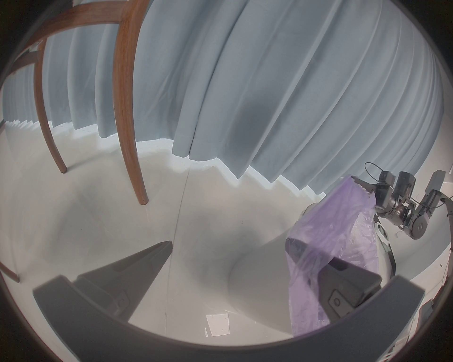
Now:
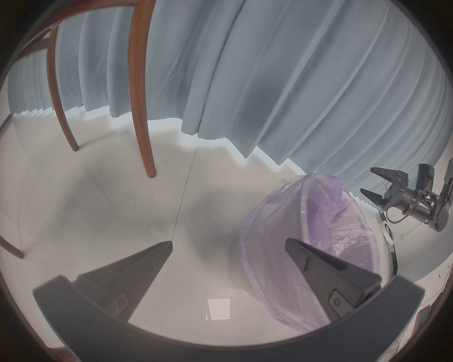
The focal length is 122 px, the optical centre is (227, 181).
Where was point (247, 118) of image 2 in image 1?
[239, 139]
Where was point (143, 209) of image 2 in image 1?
[137, 240]
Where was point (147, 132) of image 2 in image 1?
[137, 163]
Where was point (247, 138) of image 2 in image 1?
[239, 159]
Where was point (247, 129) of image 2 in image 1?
[240, 150]
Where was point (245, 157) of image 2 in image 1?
[238, 177]
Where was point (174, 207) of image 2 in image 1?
[168, 236]
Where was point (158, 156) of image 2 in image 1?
[150, 181]
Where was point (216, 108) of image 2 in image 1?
[207, 130]
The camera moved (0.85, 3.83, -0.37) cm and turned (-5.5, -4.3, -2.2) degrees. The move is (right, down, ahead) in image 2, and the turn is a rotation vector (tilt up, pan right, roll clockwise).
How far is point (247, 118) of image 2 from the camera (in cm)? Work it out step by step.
Same point in image 1: (239, 139)
Lens distortion: too large to triangulate
Depth ~ 40.8 cm
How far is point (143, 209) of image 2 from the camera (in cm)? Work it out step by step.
Same point in image 1: (137, 240)
Lens distortion: too large to triangulate
Depth ~ 26.6 cm
